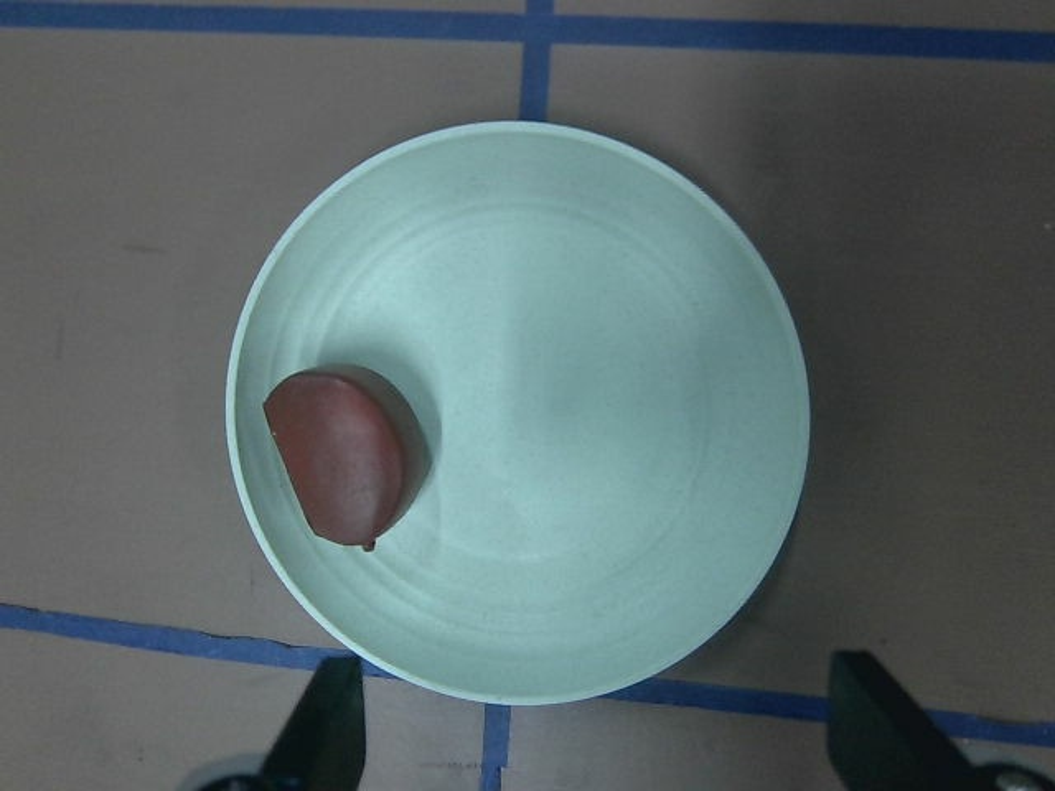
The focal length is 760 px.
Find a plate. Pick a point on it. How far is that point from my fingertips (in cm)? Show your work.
Where the fingertips would meet: at (590, 671), depth ≈ 16.0 cm
Plate: at (660, 414), depth ≈ 27.5 cm
Ahead = object depth - fingertip depth = 27.5 - 16.0 = 11.5 cm
Right of the fingertips ≈ 3.3 cm
Down from the fingertips ≈ -5.1 cm
Straight-line distance = √(ahead² + right² + down²) = √(11.5² + 3.3² + (-5.1)²) = 13.0 cm
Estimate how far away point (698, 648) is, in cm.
28.6
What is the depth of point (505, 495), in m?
0.284
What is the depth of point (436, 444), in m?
0.284
